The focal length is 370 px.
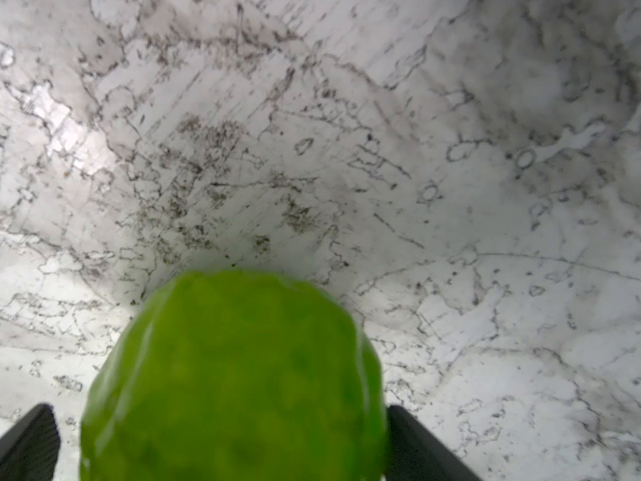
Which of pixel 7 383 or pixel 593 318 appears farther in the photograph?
pixel 593 318

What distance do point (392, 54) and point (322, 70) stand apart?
0.71 inches

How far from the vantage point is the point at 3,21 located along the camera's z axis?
0.07 m

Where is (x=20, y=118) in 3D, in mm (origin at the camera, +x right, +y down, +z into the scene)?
(-77, -30, 79)

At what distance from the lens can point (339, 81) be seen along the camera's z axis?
0.10 metres

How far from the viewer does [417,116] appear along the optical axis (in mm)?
109

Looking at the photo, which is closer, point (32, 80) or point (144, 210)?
point (32, 80)

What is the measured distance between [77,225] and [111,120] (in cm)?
3.3

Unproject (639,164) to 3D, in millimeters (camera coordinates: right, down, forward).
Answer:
(90, -22, 136)

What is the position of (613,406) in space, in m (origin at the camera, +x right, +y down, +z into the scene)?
(0.118, 0.064, 0.197)

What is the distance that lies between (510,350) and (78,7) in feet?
0.58

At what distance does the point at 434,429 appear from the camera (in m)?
0.18

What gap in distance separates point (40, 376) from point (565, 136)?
186mm

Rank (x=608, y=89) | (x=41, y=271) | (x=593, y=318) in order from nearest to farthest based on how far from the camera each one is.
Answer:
1. (x=41, y=271)
2. (x=608, y=89)
3. (x=593, y=318)

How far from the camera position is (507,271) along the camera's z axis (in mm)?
145

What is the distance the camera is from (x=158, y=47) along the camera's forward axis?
0.08 m

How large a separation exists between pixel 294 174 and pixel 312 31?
0.04 meters

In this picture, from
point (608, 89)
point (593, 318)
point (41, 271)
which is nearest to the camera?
point (41, 271)

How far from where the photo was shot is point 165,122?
90 mm

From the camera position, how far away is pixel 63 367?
0.12 m

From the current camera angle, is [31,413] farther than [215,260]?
No

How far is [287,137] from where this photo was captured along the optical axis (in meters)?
0.10
